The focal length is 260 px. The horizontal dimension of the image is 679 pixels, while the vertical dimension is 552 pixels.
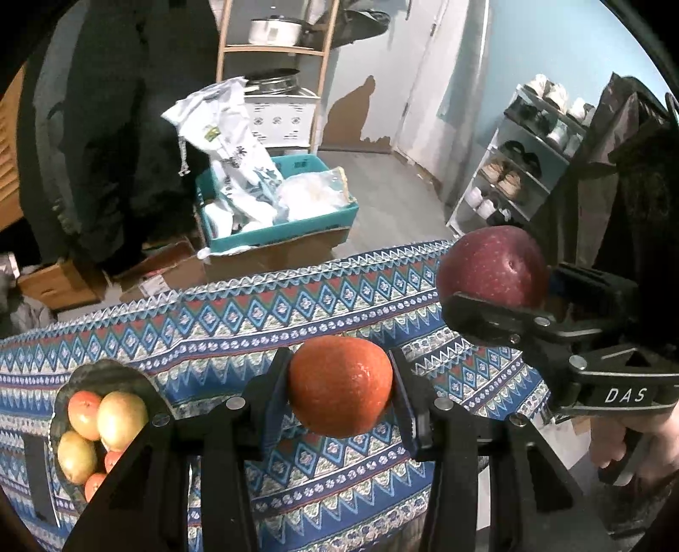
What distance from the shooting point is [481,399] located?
34.7cm

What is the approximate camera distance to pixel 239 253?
0.499 m

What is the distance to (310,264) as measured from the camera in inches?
26.73

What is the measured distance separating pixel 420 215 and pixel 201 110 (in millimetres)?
1202

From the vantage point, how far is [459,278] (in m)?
0.114

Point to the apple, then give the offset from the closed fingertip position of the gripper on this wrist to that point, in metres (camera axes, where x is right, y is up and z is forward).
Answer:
(492,266), offset (0.069, 0.044, -0.029)

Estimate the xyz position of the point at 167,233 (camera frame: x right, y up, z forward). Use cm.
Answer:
(-54.6, 16.8, 69.4)

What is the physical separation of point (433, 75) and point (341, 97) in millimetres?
653

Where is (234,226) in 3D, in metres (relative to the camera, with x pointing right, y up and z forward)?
(-0.228, 0.134, 0.536)

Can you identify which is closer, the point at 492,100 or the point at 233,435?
the point at 233,435

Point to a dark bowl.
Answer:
[106,372]

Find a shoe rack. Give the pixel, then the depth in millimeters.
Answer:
[518, 170], 862 millimeters

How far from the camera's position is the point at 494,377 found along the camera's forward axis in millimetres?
377

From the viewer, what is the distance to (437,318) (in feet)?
1.446

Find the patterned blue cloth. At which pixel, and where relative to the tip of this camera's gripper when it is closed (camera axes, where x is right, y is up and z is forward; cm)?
(255, 314), offset (-11.6, -0.5, 22.3)

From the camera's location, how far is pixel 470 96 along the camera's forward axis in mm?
1001

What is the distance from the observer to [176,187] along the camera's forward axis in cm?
46.5

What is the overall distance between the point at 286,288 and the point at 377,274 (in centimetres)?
16.3

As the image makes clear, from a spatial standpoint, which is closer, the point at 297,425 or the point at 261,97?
the point at 297,425

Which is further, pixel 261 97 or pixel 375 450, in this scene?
pixel 261 97

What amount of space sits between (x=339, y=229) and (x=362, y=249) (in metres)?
0.450
